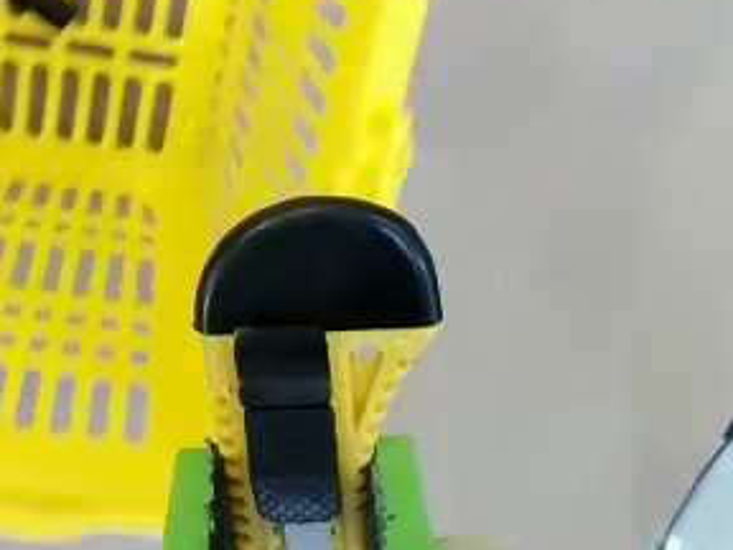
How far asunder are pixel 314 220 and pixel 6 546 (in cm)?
47.6

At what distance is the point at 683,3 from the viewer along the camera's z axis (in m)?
0.43

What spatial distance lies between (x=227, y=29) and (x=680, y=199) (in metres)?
0.27

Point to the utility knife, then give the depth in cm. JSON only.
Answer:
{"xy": [296, 439], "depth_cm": 13.0}

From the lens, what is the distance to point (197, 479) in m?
0.14

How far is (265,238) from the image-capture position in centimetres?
12.3

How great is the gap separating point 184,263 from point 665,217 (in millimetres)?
268

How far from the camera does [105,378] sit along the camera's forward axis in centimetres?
30.7

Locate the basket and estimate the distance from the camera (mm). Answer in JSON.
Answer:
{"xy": [16, 337], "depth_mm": 308}

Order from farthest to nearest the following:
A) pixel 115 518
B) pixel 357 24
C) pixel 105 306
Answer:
pixel 105 306 → pixel 115 518 → pixel 357 24

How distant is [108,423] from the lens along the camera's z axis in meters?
0.29

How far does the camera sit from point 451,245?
1.531 ft

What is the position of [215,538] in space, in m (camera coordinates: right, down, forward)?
(-0.020, 0.037, 0.122)

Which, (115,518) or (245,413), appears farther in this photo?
(115,518)

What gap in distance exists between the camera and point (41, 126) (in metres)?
0.39

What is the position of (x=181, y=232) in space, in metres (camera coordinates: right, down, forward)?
(-0.076, -0.017, 0.376)

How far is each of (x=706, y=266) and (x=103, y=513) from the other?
37.5 cm

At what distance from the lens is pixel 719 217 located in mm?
494

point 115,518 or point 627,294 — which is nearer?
point 115,518
